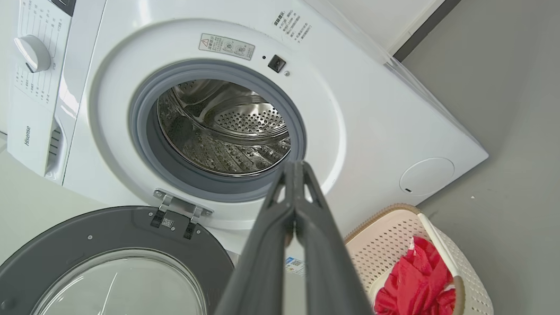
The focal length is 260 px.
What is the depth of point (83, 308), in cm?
44.3
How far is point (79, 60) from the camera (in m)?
0.40
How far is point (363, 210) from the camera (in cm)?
62.5
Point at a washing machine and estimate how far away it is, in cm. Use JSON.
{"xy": [135, 58], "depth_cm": 40.9}
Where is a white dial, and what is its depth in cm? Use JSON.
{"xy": [31, 47], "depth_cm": 38.2}
